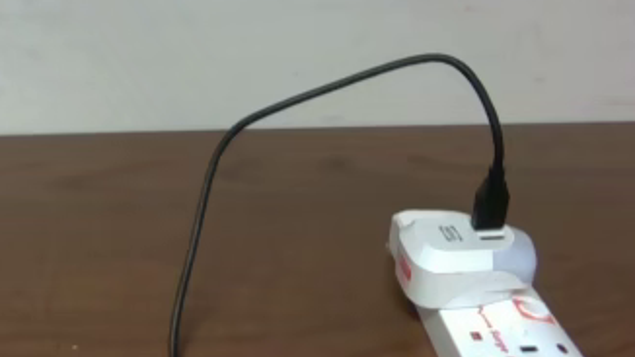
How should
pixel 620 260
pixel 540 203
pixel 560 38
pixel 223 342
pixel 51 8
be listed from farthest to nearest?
pixel 560 38, pixel 51 8, pixel 540 203, pixel 620 260, pixel 223 342

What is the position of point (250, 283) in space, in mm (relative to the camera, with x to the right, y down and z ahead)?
(-43, 66, 394)

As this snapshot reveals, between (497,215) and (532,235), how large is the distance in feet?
0.380

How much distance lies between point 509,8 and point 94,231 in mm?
415

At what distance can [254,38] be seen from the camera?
0.585 meters

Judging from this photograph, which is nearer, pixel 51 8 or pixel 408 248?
pixel 408 248

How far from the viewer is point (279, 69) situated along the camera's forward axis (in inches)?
23.69

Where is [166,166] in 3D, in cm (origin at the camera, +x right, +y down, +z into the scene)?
(-13.1, -1.0, 53.5)

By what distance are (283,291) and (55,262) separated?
156 mm

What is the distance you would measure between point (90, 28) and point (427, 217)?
363 millimetres

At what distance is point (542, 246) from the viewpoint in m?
0.444

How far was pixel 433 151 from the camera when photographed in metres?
0.574

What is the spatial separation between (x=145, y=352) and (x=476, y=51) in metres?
0.429

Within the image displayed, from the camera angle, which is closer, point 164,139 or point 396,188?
point 396,188

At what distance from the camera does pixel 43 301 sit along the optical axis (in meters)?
0.367

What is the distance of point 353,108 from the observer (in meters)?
0.630

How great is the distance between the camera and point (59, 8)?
545mm

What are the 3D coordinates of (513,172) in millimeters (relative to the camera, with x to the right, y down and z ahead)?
(154, -3, 541)

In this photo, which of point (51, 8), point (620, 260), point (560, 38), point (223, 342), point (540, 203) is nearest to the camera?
point (223, 342)

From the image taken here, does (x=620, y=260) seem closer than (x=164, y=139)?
Yes

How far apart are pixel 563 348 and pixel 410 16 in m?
0.363

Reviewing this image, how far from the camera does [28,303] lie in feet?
1.194

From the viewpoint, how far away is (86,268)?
40.0 cm
